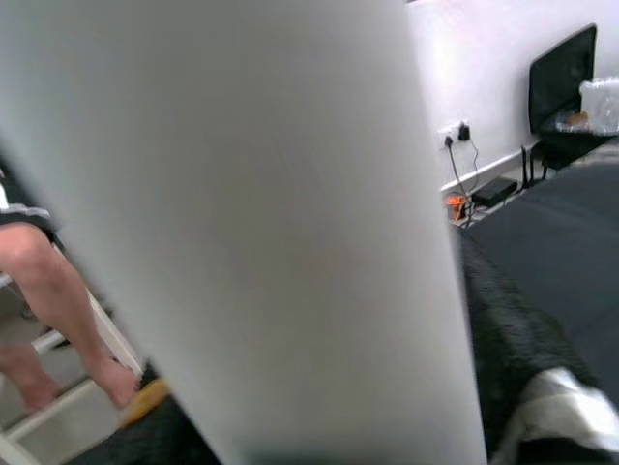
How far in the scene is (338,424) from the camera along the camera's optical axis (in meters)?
0.061

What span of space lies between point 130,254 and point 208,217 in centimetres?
1.3

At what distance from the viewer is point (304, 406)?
0.197 feet

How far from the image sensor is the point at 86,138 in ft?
0.150

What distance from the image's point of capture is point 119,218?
0.049 meters

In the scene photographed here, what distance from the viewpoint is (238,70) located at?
0.043 meters

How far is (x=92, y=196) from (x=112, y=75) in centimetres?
1.5

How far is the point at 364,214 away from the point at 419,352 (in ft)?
0.077

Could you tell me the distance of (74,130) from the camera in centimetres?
4.6

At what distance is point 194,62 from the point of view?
0.043 m

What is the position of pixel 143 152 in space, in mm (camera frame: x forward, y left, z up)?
(46, 20, 9)

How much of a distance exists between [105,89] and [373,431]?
6.0 cm

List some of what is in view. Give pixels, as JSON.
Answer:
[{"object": "leg", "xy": [66, 302]}]

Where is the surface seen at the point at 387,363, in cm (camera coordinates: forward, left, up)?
(5.6, -1.1, -2.0)

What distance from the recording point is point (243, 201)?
0.047 metres
